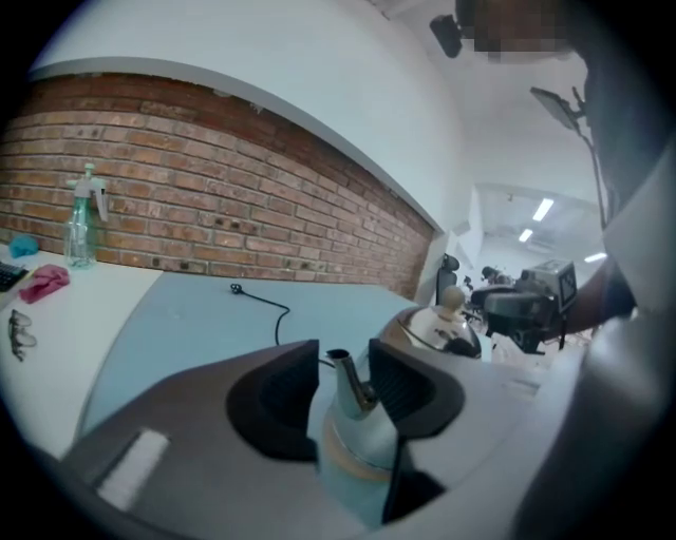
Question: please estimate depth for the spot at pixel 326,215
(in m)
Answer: Around 0.742 m.

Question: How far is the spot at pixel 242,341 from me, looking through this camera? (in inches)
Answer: Around 11.0 in.

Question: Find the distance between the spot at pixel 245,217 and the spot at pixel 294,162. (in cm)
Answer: Around 29.5 cm.

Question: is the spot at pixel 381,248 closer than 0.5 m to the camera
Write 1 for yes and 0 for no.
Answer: 0

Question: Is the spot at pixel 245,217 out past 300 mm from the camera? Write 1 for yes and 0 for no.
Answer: 1

